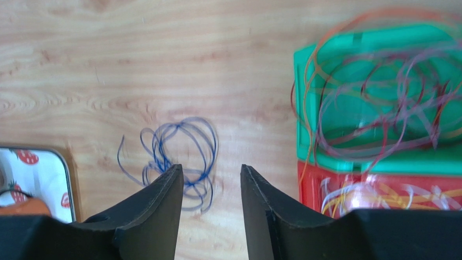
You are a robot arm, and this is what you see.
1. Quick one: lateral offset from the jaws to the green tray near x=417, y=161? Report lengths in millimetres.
right by 174 millimetres
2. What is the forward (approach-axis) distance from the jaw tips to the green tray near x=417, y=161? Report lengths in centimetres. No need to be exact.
4 centimetres
